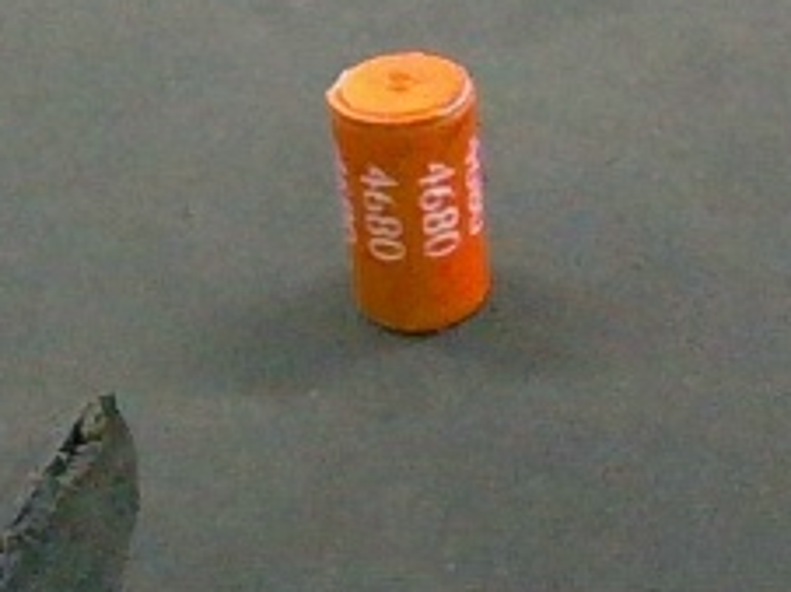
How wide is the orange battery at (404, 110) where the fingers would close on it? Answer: 4.1 centimeters.
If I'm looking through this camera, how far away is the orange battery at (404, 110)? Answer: 40.6 centimeters.
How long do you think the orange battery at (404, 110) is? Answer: 8.7 centimeters.
